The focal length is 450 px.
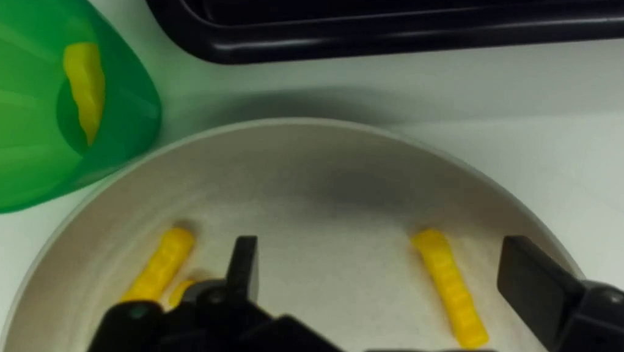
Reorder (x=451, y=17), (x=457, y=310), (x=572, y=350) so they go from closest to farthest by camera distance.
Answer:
(x=572, y=350)
(x=451, y=17)
(x=457, y=310)

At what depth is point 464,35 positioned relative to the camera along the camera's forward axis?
0.575ft

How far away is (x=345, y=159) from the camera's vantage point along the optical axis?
0.185 m

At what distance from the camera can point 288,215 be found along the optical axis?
0.657ft

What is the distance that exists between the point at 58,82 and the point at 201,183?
85mm

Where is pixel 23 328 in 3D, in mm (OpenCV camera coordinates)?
(-123, 65, 183)

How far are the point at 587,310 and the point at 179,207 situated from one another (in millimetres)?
151

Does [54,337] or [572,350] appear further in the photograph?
[54,337]

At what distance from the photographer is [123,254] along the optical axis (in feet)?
0.644

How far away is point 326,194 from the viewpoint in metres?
0.197

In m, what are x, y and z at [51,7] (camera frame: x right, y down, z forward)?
(-0.093, -0.060, 0.159)

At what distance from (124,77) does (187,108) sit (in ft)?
0.207

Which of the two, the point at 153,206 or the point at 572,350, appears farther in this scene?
the point at 153,206

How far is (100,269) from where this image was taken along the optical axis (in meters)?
0.195

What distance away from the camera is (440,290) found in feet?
0.646

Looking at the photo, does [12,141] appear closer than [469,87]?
Yes

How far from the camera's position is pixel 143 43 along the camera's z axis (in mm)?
206

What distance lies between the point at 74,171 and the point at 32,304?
9.0 cm

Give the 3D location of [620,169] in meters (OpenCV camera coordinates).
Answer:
(0.133, -0.002, 0.201)

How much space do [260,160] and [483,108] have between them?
0.101 meters

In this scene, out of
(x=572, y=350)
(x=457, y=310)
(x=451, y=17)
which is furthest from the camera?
(x=457, y=310)

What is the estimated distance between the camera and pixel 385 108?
0.668 ft

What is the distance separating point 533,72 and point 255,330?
0.171 m
